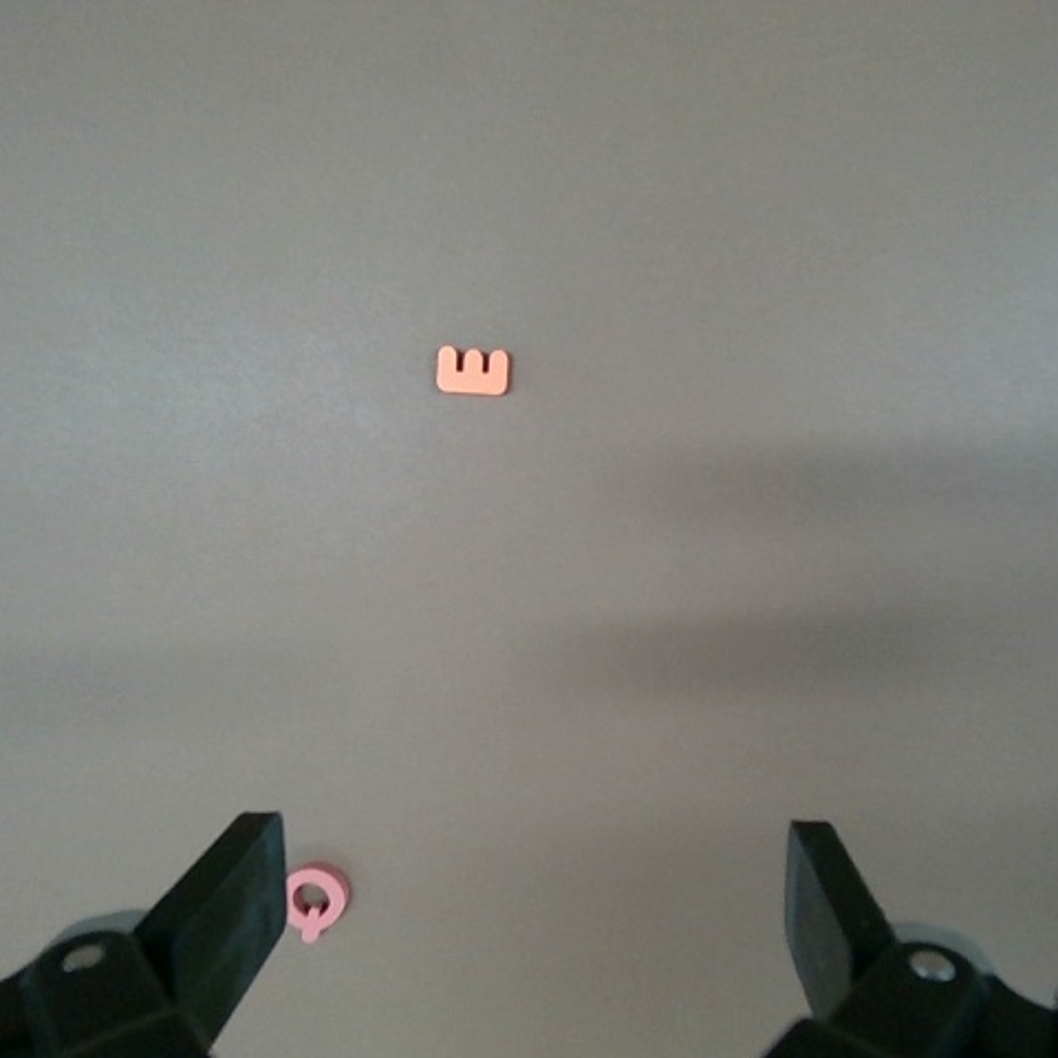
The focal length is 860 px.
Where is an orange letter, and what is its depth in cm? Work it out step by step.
Pixel: (477, 371)
Edges: (438, 368), (510, 374)
Size in pixels = sqrt((510 - 438)**2 + (374 - 368)**2) = 72 px
Actual size ~ 3.3 cm
Depth = focal length * actual size / size in pixels = 860 * 3.3 / 72 = 39.4 cm
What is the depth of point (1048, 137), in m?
0.391
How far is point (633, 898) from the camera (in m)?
0.430
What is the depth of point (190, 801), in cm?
41.6
